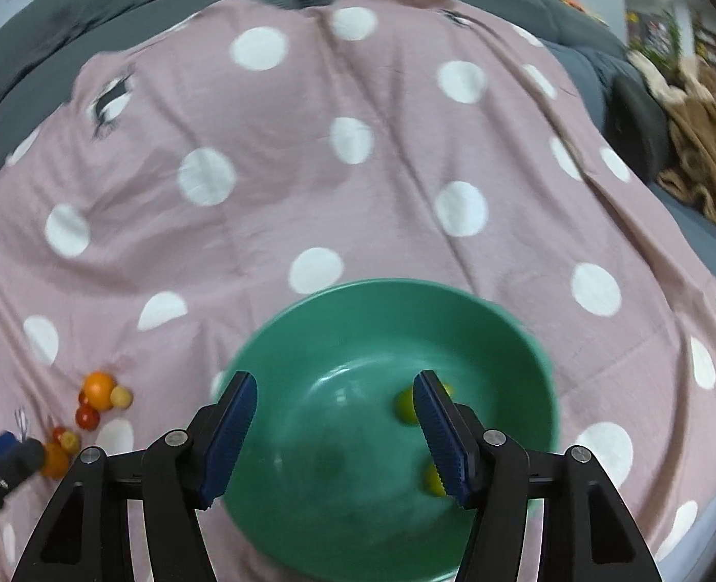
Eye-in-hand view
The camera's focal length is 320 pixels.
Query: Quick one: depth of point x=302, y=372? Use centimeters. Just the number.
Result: 24.5
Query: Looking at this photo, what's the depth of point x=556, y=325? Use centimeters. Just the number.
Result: 27.9
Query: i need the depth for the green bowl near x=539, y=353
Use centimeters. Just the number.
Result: 17.1
